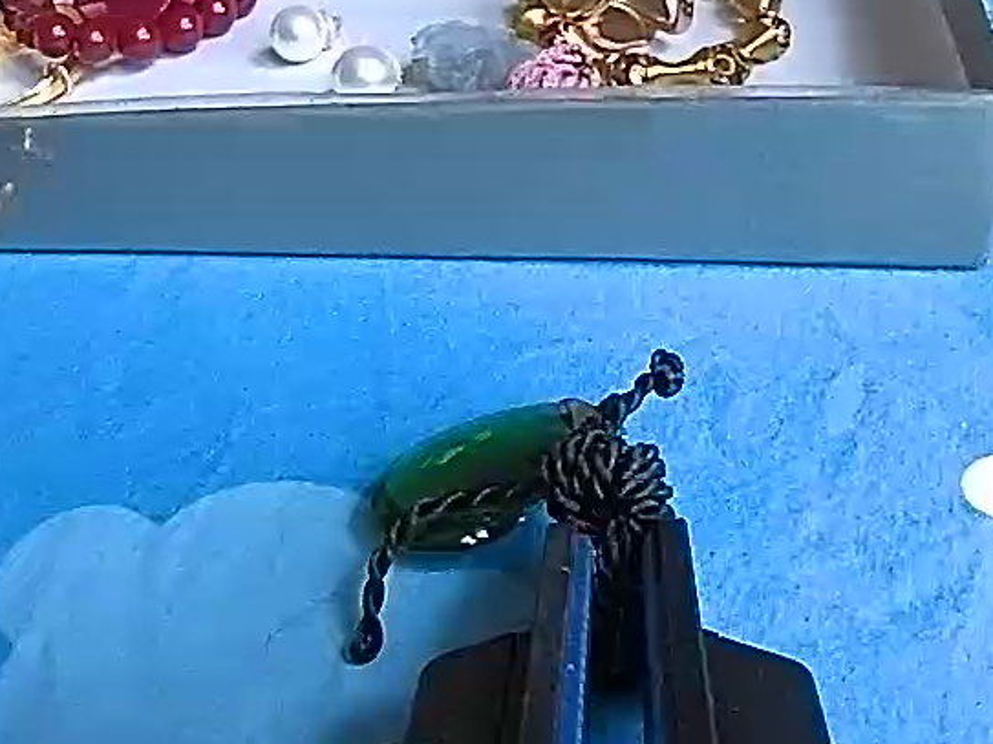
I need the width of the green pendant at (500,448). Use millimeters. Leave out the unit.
15
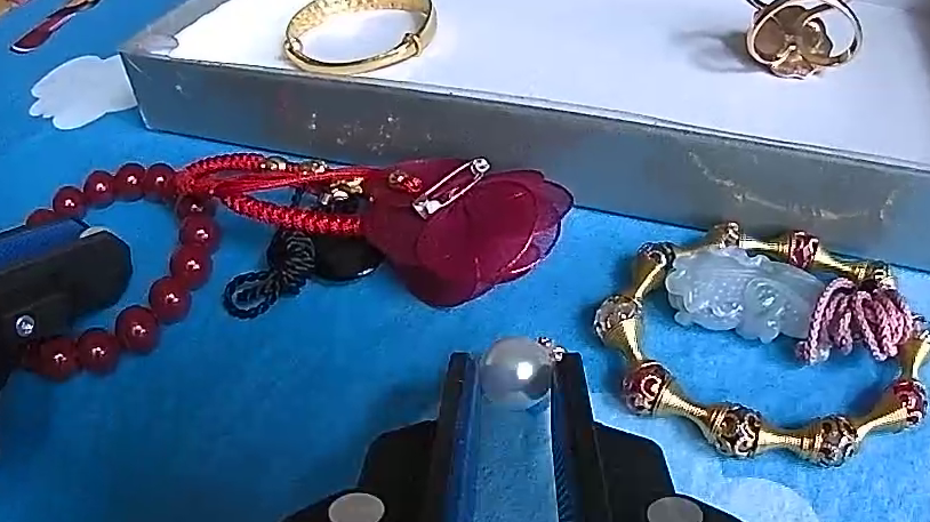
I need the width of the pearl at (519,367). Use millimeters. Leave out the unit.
12
